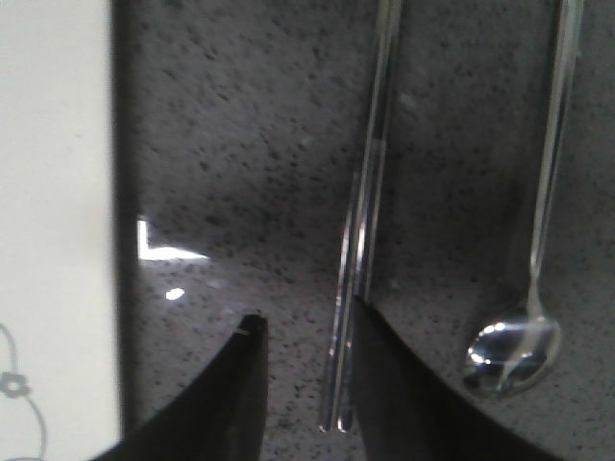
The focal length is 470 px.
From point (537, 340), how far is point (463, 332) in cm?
3.0

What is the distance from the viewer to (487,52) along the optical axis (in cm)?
16.6

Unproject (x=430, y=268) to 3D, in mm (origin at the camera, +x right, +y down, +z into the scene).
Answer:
(48, 19, 179)

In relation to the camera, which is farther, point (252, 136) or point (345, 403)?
point (345, 403)

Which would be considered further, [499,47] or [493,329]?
[493,329]

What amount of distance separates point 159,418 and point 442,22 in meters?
0.150

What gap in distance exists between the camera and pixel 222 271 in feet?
0.567

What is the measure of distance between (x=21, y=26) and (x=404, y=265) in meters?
0.152

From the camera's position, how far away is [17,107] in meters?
0.155

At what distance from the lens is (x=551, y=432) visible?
19.9 cm

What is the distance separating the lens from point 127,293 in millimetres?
171

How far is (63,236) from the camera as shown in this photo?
16.4 cm

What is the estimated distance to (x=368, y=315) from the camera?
0.111 m

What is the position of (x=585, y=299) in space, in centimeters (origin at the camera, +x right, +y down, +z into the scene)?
(11.0, 3.1, 18.8)

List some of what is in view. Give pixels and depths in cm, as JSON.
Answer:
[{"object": "spoon", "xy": [514, 351], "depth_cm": 18.8}]

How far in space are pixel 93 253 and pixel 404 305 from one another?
11.5 cm

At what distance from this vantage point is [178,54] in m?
0.158
